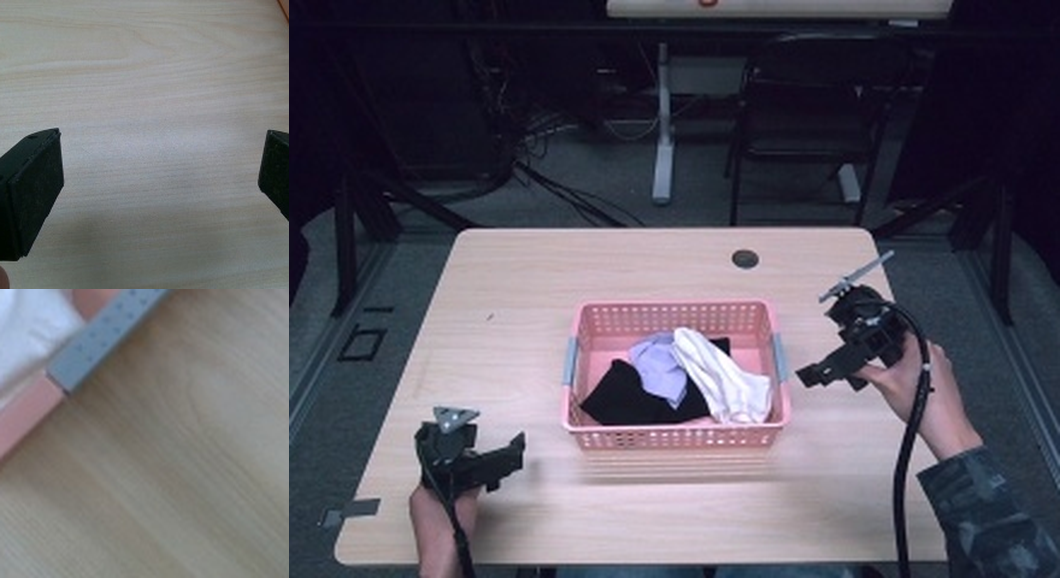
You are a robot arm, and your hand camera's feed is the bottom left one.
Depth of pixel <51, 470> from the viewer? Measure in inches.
9.3

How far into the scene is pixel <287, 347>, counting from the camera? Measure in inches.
9.5

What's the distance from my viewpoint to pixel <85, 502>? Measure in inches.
9.2

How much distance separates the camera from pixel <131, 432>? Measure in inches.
9.4

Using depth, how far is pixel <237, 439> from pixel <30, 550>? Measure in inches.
4.1

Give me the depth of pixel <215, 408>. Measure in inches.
9.4

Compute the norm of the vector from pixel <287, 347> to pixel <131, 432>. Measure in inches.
3.2

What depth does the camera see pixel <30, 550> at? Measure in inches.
9.2

